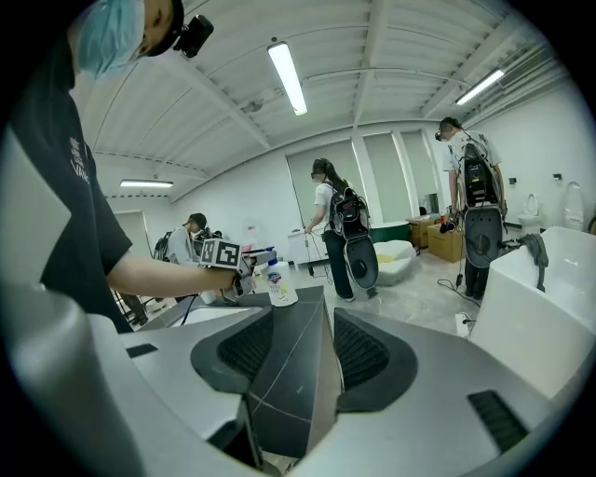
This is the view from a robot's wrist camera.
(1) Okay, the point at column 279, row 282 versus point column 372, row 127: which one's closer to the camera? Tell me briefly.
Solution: That would be the point at column 279, row 282.
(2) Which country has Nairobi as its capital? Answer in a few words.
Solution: Kenya
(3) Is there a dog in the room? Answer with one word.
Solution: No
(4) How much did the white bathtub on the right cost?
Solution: I can't tell the bathtub's price from the photo.
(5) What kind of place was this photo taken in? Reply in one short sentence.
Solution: It is a bright indoor room with white walls, ceiling lights and bathroom fixtures.
